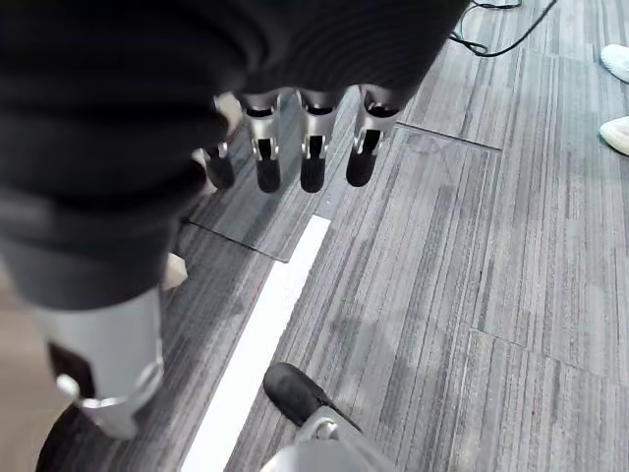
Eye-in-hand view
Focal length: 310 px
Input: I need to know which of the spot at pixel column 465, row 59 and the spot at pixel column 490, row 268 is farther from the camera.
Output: the spot at pixel column 465, row 59
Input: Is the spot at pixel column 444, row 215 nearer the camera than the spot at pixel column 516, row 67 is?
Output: yes
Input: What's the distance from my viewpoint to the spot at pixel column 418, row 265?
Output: approximately 60.4 cm
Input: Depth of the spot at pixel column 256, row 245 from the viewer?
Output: approximately 62.4 cm
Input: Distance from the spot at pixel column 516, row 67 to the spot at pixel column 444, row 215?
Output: approximately 57.2 cm
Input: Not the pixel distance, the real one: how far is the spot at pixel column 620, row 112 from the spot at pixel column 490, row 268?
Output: approximately 63.4 cm
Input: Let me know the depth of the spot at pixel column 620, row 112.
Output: approximately 78.9 cm
